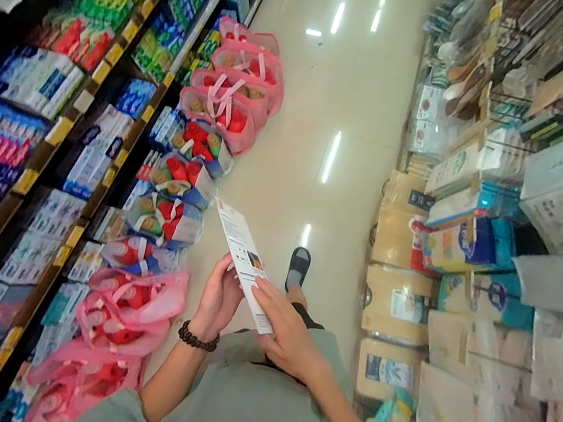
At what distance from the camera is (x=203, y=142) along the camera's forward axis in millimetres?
1459

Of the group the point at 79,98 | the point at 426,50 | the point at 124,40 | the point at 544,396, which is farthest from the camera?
the point at 426,50

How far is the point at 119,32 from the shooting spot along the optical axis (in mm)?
1053

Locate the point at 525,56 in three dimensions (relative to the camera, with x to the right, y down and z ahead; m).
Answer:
(0.940, -0.597, 0.931)

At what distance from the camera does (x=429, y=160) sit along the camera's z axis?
1509mm

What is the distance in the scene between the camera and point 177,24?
1.410 meters

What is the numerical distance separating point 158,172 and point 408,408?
174.4cm

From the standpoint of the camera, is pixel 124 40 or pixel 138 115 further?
pixel 138 115

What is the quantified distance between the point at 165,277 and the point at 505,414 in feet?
4.549

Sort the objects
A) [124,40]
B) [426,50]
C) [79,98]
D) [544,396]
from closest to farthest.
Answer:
[544,396] < [79,98] < [124,40] < [426,50]

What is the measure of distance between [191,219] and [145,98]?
70.4 centimetres

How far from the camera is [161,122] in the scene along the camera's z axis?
149.9 cm

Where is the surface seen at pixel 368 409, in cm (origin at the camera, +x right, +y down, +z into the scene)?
(41.0, 93.5, 113.6)

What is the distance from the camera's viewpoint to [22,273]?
96.9cm

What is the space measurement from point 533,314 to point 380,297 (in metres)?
0.854

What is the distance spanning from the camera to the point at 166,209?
4.417ft

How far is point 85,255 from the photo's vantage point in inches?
50.71

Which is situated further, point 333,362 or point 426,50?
point 426,50

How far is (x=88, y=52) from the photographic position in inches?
39.24

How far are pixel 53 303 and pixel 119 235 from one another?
0.436 metres

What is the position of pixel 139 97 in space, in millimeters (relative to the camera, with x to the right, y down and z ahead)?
(-768, -614, 1299)

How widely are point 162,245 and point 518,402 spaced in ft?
4.971

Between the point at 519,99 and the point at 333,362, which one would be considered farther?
the point at 519,99
